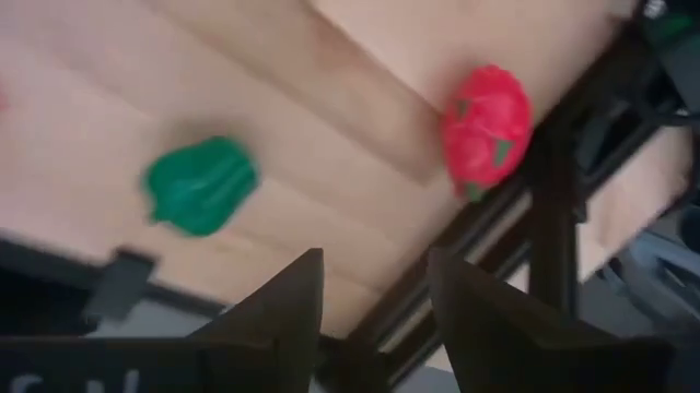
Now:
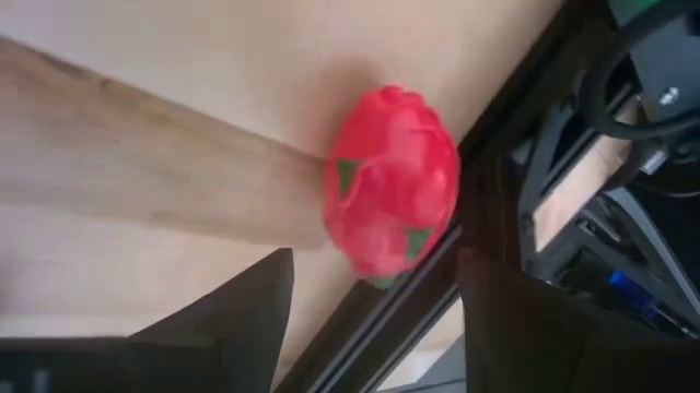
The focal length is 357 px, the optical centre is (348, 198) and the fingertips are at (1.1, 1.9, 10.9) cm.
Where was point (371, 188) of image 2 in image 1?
[476, 114]
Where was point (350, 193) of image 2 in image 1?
[462, 117]
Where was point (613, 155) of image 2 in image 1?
[674, 174]
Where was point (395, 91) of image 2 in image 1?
[494, 67]
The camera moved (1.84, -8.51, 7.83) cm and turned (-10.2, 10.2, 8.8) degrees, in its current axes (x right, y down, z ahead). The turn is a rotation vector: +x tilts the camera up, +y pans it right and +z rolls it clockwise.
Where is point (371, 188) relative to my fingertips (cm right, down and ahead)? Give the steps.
Match in image 1: (476, 114)
Lens distortion: small
With the camera's turn undone = (476, 114) rotated by (10.2, -10.2, -8.8) degrees = (394, 34)
Disparity in y = 34 - 188 = -154 px
Pixels from centre = 34 - 198 = -164 px
Depth = (focal length · move down - pixels from centre · move ahead) / disparity = (357 · (-8.51) - (-164) · 7.83) / (-154) = (-3038.07 - (-1284.12)) / (-154) = -1753.95 / (-154) = 11.4 cm
Right of the camera = (x - centre x) · depth / focal length = (371 - 348) · 11.4 / 357 = 0.7 cm
Down from the camera = (y - centre y) · depth / focal length = (188 - 198) · 11.4 / 357 = -0.3 cm
From the fingertips = (right, down, depth) - fingertips = (0.7, -0.3, 11.4) - (1.1, 1.9, 10.9) = (-0.4, -2.2, 0.5) cm
If I closed now, would that point be between the fingertips? no
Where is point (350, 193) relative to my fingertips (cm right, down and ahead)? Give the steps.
Match in image 1: (462, 117)
Lens distortion: small
With the camera's turn undone = (462, 117) rotated by (10.2, -10.2, -8.8) degrees = (381, 39)
Disparity in y = 39 - 193 = -154 px
Pixels from centre = 39 - 198 = -159 px
Depth = (focal length · move down - pixels from centre · move ahead) / disparity = (357 · (-8.51) - (-159) · 7.83) / (-154) = (-3038.07 - (-1244.97)) / (-154) = -1793.1 / (-154) = 11.6 cm
Right of the camera = (x - centre x) · depth / focal length = (350 - 348) · 11.6 / 357 = 0.1 cm
Down from the camera = (y - centre y) · depth / focal length = (193 - 198) · 11.6 / 357 = -0.2 cm
From the fingertips = (right, down, depth) - fingertips = (0.1, -0.2, 11.6) - (1.1, 1.9, 10.9) = (-1.0, -2.1, 0.7) cm
If I closed now, would that point be between the fingertips? maybe
